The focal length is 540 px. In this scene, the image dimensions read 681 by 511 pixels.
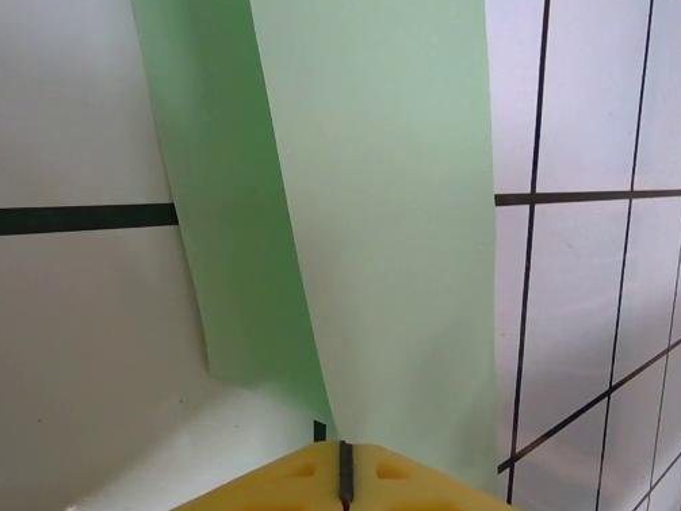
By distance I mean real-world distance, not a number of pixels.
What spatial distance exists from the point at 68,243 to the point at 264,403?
54mm

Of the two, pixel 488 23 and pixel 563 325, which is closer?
pixel 488 23

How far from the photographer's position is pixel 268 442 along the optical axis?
0.118m

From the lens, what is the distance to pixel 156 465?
10.0cm

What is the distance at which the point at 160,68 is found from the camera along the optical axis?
9.0cm

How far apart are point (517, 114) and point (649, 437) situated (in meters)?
0.267

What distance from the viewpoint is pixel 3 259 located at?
0.258ft

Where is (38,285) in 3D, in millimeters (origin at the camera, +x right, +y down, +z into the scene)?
(-47, 5, 82)

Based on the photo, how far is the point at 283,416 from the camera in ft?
0.395

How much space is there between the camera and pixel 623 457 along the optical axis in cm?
30.2

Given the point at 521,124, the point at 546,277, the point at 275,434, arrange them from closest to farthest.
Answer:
the point at 275,434 → the point at 521,124 → the point at 546,277

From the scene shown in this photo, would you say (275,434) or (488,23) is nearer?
(275,434)

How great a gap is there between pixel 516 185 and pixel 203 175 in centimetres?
12.0

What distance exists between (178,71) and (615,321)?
0.815 ft

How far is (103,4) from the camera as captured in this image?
85 mm

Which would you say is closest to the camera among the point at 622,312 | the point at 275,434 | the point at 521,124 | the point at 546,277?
the point at 275,434

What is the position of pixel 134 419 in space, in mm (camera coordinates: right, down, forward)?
(-37, 30, 96)

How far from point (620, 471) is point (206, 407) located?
290mm

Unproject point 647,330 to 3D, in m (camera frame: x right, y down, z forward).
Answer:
(0.176, 0.043, 0.304)

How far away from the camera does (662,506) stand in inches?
15.23

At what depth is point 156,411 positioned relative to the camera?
99 mm

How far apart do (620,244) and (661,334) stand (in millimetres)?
108

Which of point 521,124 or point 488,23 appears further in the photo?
point 521,124
